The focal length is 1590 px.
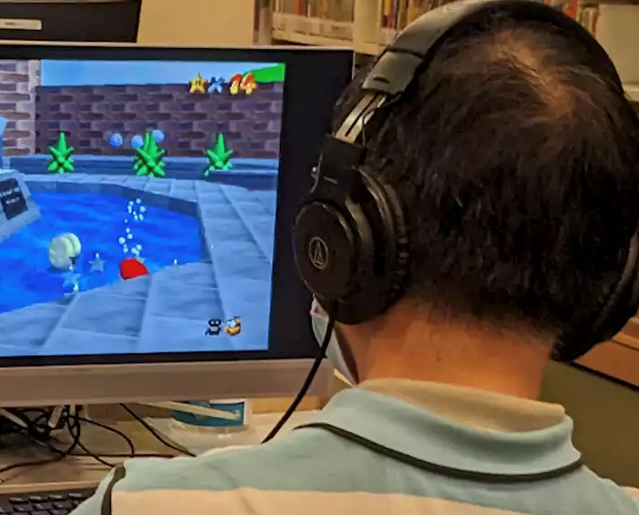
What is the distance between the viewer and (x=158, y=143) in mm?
1634

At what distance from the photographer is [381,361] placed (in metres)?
0.99

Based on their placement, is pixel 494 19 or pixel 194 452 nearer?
pixel 494 19

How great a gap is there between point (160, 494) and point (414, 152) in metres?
0.25

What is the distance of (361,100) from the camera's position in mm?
982

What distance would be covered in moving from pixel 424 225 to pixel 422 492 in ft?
0.51

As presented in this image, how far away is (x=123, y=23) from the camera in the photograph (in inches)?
80.8

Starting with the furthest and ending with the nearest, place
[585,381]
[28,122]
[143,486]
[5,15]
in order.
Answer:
[585,381]
[5,15]
[28,122]
[143,486]

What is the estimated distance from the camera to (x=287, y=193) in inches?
67.1

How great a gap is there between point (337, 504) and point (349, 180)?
0.66 ft

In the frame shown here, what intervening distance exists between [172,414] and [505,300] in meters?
0.99

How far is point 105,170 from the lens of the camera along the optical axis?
5.29 feet

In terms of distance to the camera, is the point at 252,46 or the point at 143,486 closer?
the point at 143,486

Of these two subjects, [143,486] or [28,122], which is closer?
[143,486]

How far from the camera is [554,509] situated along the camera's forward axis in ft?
3.12

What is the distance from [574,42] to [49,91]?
28.9 inches

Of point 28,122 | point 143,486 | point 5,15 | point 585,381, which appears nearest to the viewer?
point 143,486

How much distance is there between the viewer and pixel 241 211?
1689mm

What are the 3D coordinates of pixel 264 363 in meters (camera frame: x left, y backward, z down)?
(0.06, -1.74, 0.12)

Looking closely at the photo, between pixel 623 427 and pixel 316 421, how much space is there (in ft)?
11.9

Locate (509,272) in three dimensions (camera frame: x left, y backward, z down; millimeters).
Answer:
(-112, -945, 9)

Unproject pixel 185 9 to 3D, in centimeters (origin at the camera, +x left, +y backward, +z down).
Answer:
(43, -515, -80)

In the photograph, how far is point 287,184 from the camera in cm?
170
